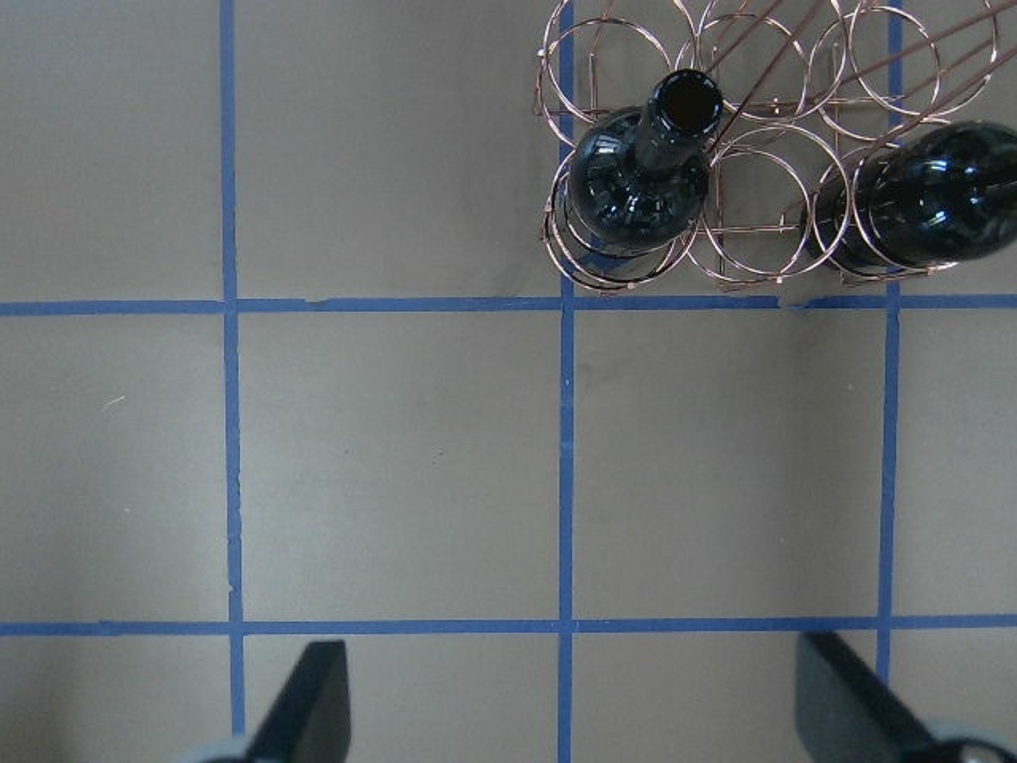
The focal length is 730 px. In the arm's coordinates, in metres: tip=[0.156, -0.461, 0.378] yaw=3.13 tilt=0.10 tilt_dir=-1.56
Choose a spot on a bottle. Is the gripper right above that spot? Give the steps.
Bottle: pixel (641, 167)
Where the gripper would land: (532, 462)
Offset right in the picture ≈ 0.049 m
Offset up in the picture ≈ 0.157 m
Picture right, in the arm's axes = (cos(yaw), sin(yaw)) = (cos(3.13), sin(3.13)) = (-1.000, 0.012)
Picture up, in the arm's axes = (-sin(yaw), cos(yaw)) = (-0.012, -1.000)
Move = offset right × picture right + offset up × picture up = 0.049 × (-1.000, 0.012) + 0.157 × (-0.012, -1.000) = (-0.051, -0.156) m
Goal = tip + move = (0.156, -0.461) + (-0.051, -0.156) = (0.105, -0.617) m
Length of the move = √((-0.051)² + (-0.156)²) = 0.164 m
Lined up (within 0.02 m)? 0.164 ≥ 0.02, so no
